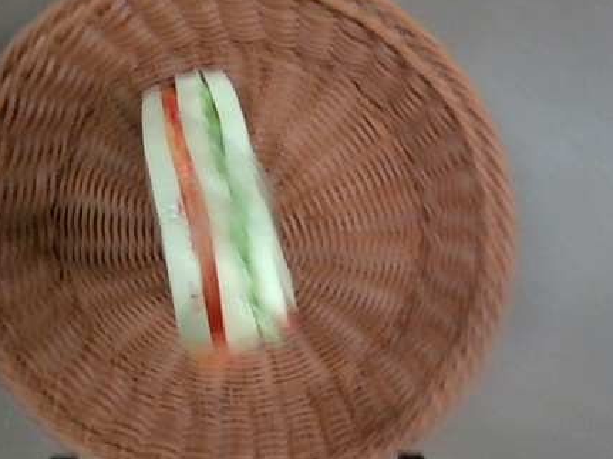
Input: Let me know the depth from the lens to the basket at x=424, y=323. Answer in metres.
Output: 0.312
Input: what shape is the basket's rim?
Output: the rim is round.
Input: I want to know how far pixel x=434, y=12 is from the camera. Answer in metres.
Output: 0.310
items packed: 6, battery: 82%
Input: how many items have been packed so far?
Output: 6 items
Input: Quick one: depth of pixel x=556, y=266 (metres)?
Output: 0.334
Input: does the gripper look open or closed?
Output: it looks open, with just two dark tips showing far apart at the bottom edge.
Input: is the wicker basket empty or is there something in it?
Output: it's not empty, there's a sandwich in it.
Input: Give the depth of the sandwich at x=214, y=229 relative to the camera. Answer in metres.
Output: 0.226
